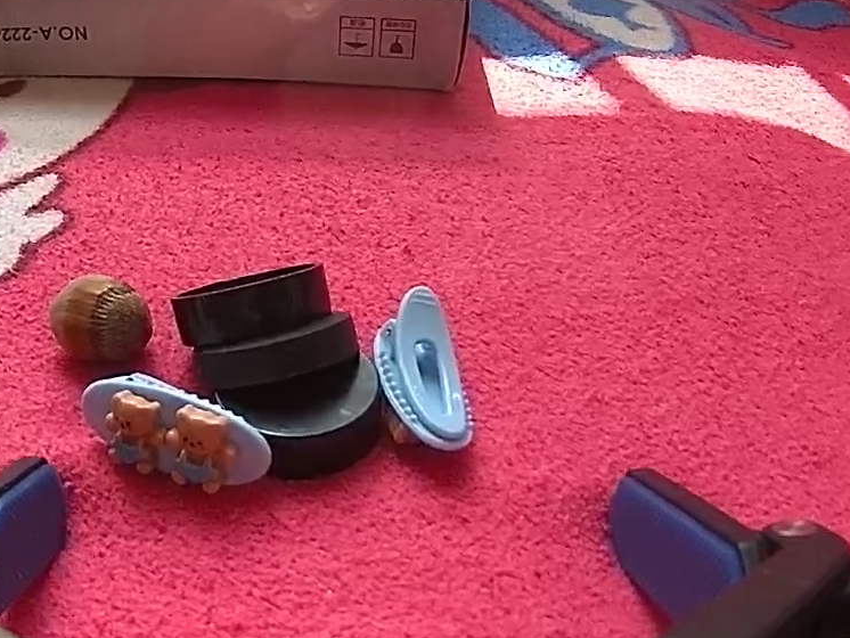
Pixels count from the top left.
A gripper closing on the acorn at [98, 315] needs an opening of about 2.2cm.
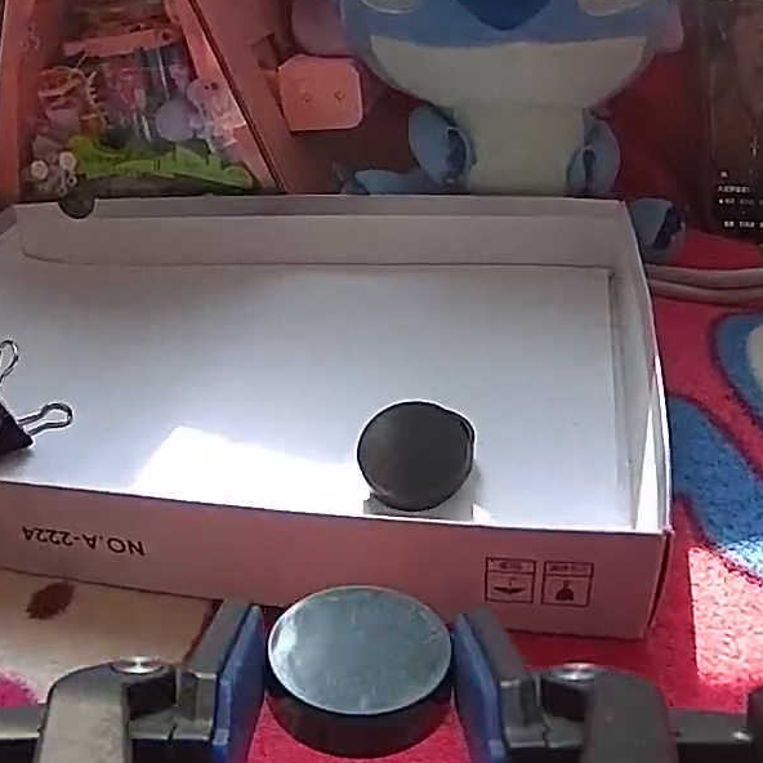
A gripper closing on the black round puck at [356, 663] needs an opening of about 2.3cm.
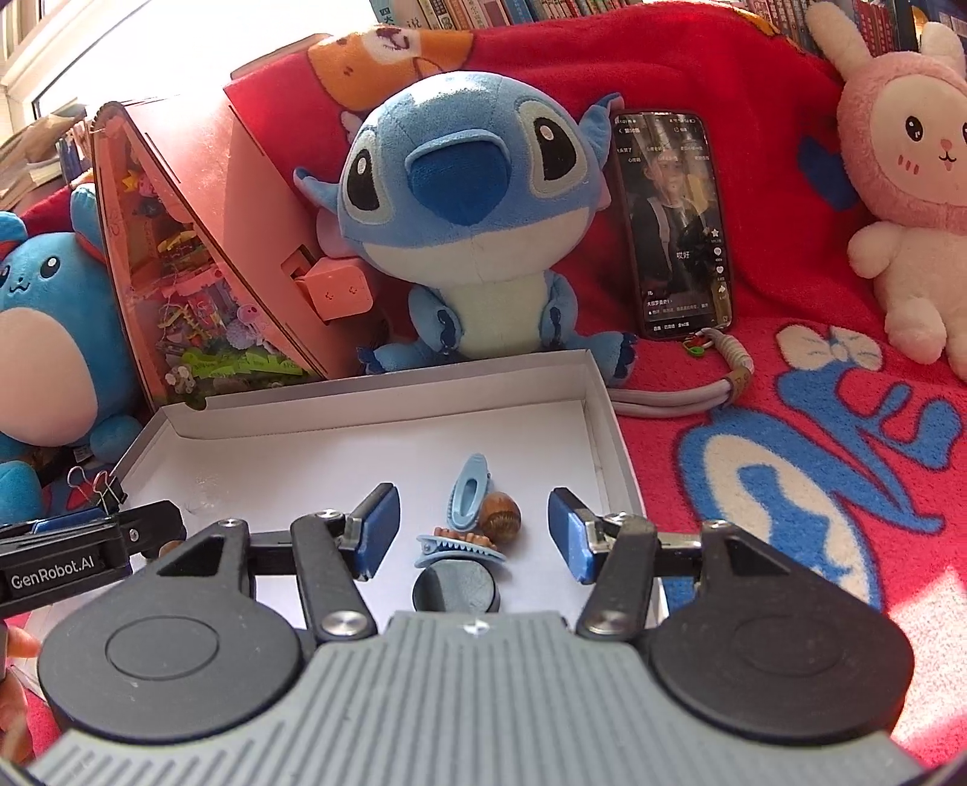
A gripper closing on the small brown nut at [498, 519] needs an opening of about 1.8cm.
